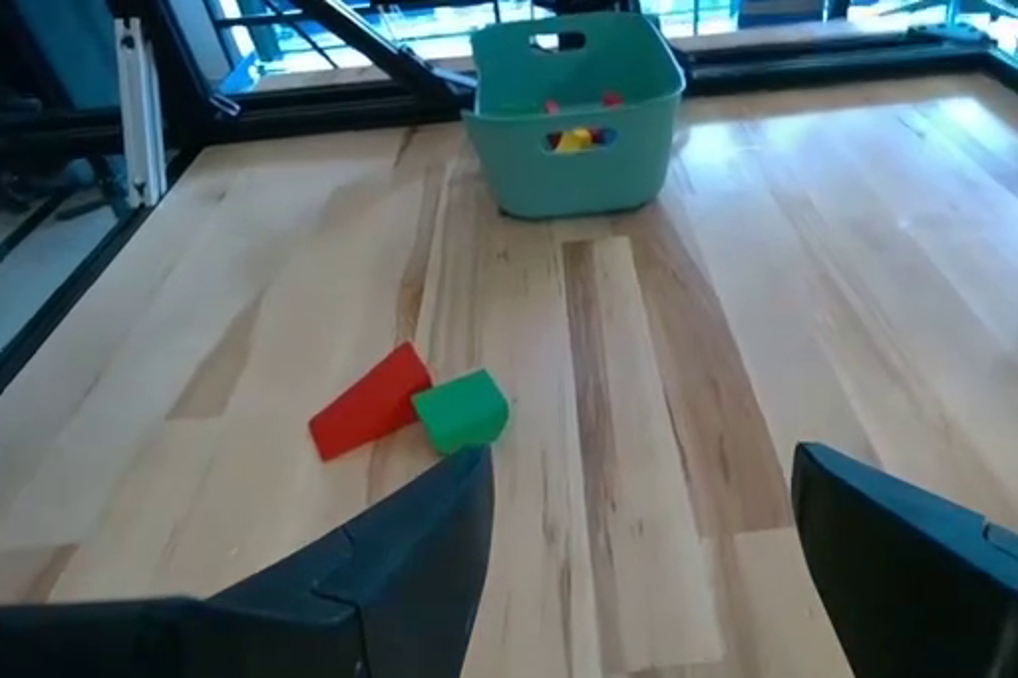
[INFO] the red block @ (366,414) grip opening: 0.029 meters
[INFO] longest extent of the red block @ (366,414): 0.064 meters
